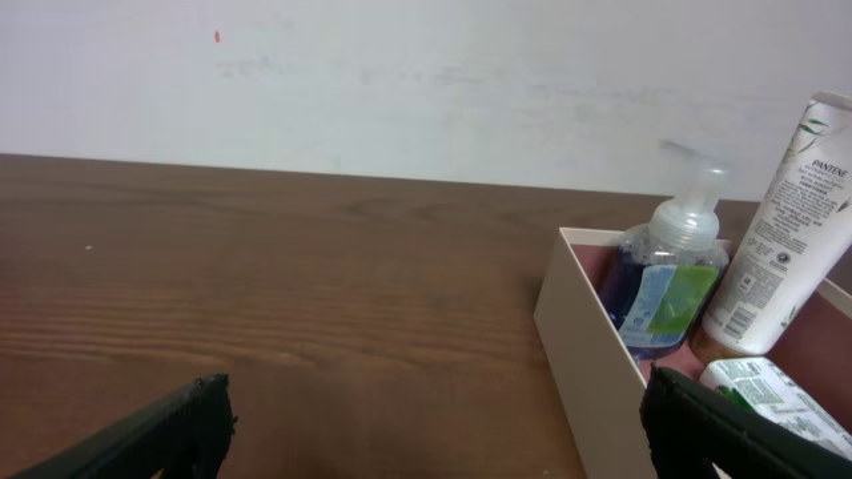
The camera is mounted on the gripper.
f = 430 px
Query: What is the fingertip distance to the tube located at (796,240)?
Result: 30.8 cm
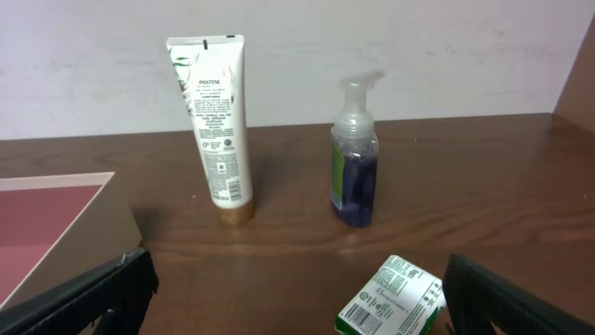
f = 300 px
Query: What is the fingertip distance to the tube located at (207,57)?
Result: 24.8 cm
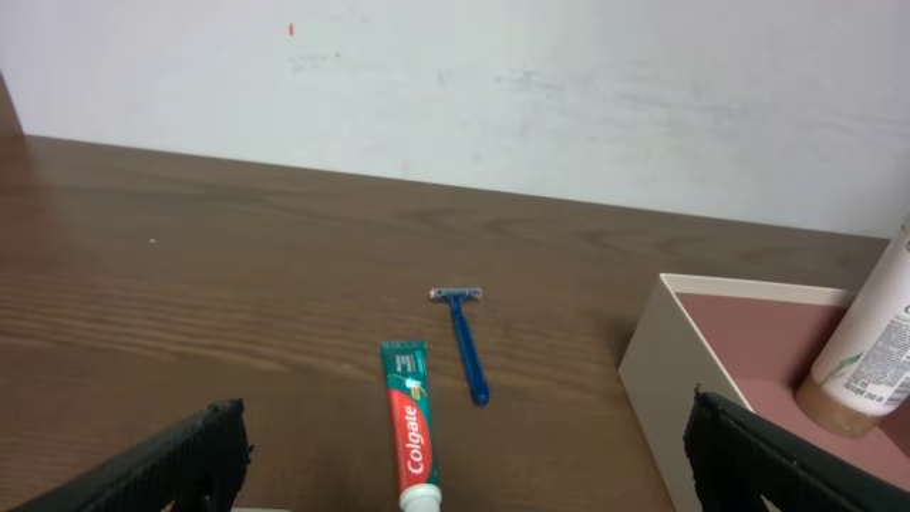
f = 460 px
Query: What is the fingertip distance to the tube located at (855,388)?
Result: 34.0 cm
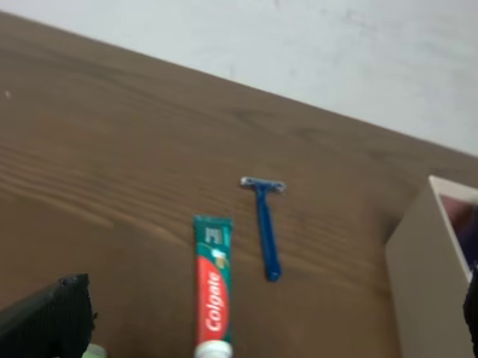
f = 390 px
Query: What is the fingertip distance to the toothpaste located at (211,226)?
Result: 23.9 cm
